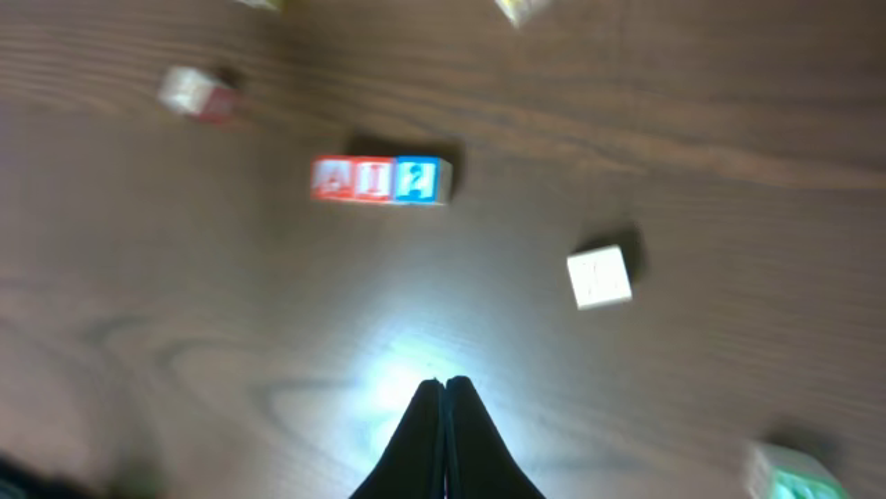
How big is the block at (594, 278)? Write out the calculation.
Actual span: about 3.0 cm
Edge pixels: (572, 284), (625, 271)
Span in pixels = sqrt((625 - 572)^2 + (284 - 271)^2) = 55 px
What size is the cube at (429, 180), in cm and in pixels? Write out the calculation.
Actual span: about 3.7 cm
Edge pixels: (395, 180), (450, 180)
Span in pixels = 450 - 395 = 55 px
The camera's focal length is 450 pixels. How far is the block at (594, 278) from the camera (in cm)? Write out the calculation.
Depth = focal length * actual span / span in pixels = 450 * 3.0 / 55 = 24.5 cm
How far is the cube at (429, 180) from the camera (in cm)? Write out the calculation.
Depth = focal length * actual span / span in pixels = 450 * 3.7 / 55 = 30.3 cm
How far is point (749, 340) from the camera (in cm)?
25.7
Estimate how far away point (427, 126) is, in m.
0.315
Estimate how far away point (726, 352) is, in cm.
26.2
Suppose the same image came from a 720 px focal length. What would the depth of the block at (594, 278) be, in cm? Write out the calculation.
Depth = focal length * actual span / span in pixels = 720 * 3.0 / 55 = 39.3 cm
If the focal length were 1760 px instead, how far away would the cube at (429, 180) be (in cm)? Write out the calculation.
Depth = focal length * actual span / span in pixels = 1760 * 3.7 / 55 = 118.4 cm
